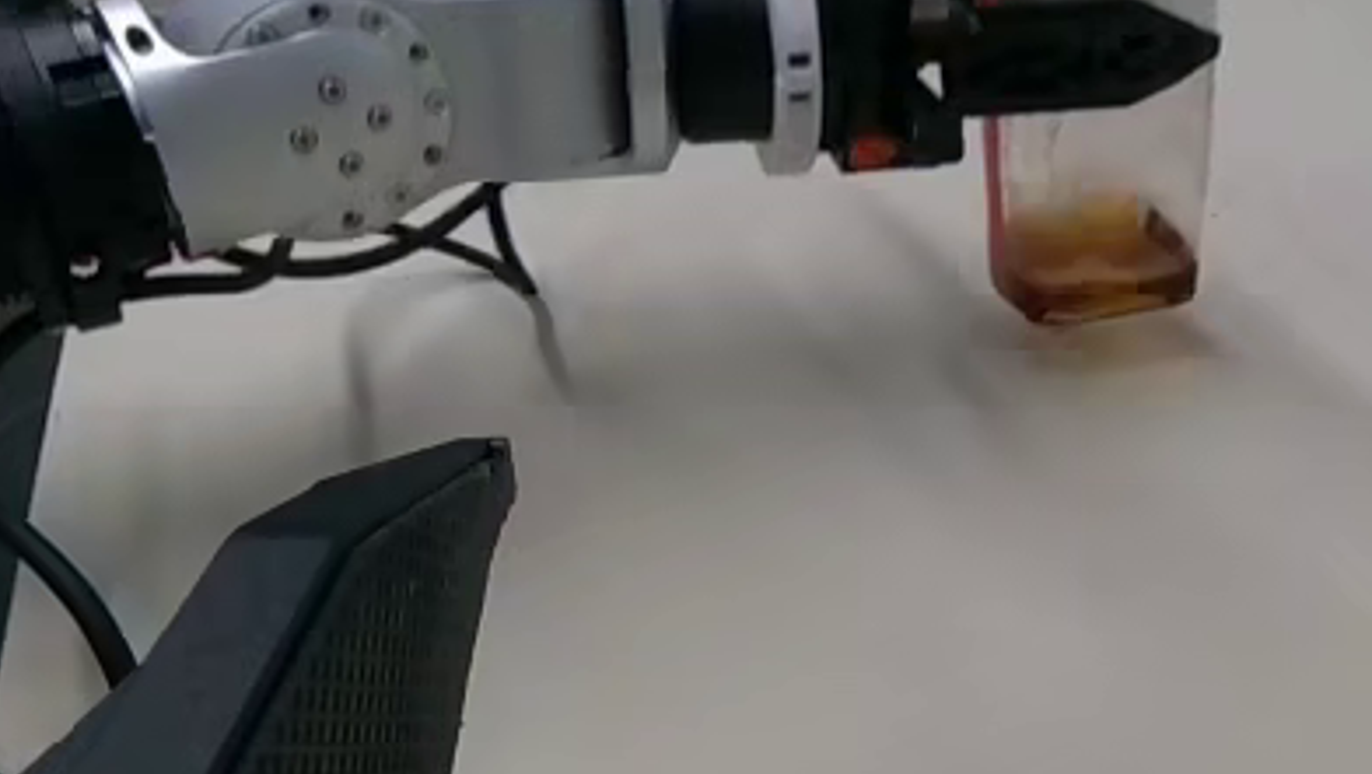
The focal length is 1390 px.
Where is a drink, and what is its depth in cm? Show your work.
Position in the image: (1093, 260)
Edge pixels: (995, 278), (1187, 241)
Size in the image = sqrt((1187 - 995)^2 + (278 - 241)^2) = 196 px
Actual size: about 5.7 cm
Distance from the camera = focal length * actual size / size in the image = 1390 * 5.7 / 196 = 40.4 cm
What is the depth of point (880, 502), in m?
0.35
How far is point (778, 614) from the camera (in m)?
0.31
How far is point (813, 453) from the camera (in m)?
0.36
